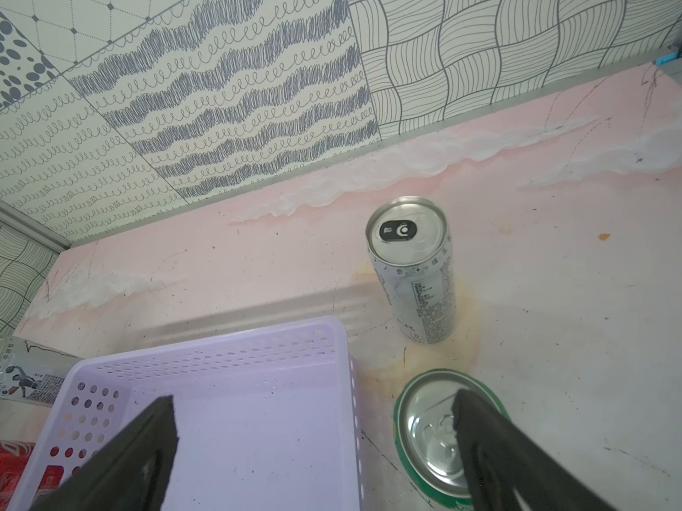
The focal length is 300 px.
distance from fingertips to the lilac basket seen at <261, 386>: 10.5 in
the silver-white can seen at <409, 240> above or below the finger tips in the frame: above
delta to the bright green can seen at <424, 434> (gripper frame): right by 2.4 in, down by 3.0 in, forward by 1.6 in
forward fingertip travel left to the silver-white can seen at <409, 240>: 4.5 in
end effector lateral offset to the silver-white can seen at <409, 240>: right by 2.5 in
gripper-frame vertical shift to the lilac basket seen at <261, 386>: down by 7.8 in
